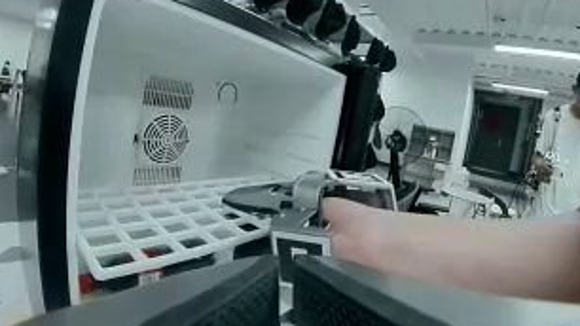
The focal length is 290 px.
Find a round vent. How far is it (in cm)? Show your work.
Position in the image: (165, 137)
Opposite edges: (147, 156), (182, 121)
Size in the image = √((182 - 147)² + (156 - 121)²) = 49 px
Physical size ≈ 8.0 cm
Depth = focal length · physical size / size in the image = 290 · 8.0 / 49 = 47.3 cm
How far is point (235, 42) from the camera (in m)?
0.30
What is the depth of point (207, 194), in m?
0.36
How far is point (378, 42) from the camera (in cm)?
207.7
